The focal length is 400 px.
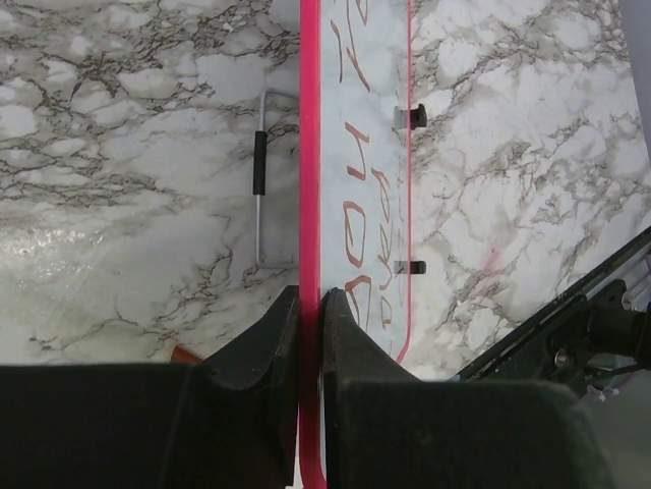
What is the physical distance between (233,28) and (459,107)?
0.261m

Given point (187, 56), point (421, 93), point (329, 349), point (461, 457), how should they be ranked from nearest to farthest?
point (461, 457), point (329, 349), point (187, 56), point (421, 93)

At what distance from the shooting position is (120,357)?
0.952 ft

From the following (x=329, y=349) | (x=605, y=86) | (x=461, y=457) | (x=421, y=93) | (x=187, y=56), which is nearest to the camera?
(x=461, y=457)

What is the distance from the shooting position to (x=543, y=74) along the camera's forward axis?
1.731 ft

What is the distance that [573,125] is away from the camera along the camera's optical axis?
0.561 meters

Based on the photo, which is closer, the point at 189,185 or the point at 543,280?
the point at 189,185

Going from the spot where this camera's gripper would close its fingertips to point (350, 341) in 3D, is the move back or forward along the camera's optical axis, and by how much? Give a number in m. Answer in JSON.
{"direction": "back", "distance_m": 0.056}

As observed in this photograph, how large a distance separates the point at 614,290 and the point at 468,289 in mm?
307

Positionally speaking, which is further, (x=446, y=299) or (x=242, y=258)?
(x=446, y=299)

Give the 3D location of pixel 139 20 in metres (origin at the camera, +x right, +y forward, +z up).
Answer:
(-0.142, 0.296, 0.172)

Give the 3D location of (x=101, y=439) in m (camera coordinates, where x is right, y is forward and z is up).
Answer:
(-0.018, 0.031, -0.015)

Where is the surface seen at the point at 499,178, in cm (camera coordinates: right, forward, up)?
(21.0, 48.5, 8.6)

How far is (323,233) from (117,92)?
0.794 feet

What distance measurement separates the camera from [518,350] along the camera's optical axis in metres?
0.503

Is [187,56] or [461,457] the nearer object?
[461,457]

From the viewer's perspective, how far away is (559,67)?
1.789 ft

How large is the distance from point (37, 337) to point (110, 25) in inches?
8.91

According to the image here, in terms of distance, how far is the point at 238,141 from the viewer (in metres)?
0.332

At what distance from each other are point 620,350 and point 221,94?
57.9 cm

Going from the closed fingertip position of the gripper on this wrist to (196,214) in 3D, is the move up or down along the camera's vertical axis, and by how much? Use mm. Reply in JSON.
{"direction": "up", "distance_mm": 46}

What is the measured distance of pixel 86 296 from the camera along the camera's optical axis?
28.0 cm

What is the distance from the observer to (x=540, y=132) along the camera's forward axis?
524 millimetres

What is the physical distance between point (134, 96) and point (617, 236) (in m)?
0.686

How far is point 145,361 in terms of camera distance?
29.8 cm

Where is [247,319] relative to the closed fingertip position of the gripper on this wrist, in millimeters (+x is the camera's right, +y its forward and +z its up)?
(-61, 186, -40)

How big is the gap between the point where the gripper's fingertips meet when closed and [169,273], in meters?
0.195
